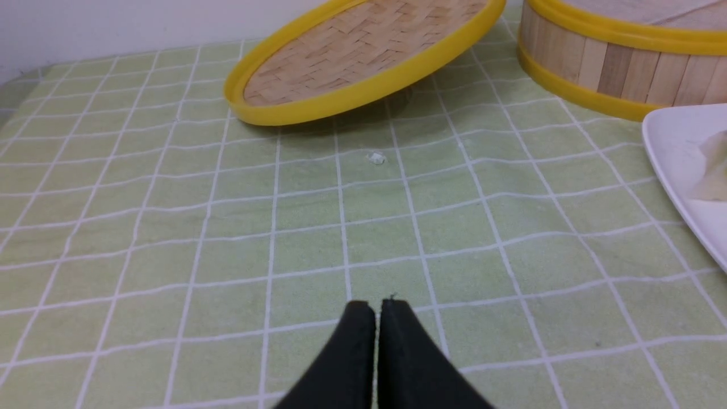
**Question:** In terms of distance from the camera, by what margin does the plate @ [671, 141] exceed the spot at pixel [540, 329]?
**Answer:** 8.2 cm

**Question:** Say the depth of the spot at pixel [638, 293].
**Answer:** 28.1 cm

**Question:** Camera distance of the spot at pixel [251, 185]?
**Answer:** 38.8 cm

